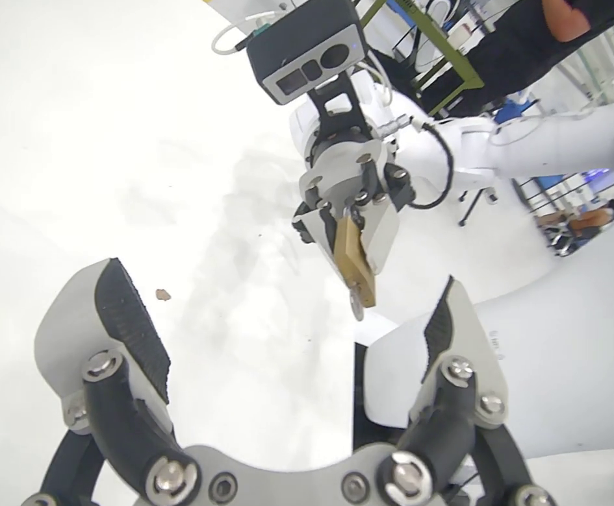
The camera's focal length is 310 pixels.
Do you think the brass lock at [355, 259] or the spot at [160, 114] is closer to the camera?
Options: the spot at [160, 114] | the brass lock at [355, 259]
the brass lock at [355, 259]
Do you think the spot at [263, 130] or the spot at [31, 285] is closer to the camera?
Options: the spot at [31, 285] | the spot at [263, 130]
the spot at [31, 285]
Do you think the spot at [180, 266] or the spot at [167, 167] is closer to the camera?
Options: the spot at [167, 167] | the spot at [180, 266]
the spot at [180, 266]
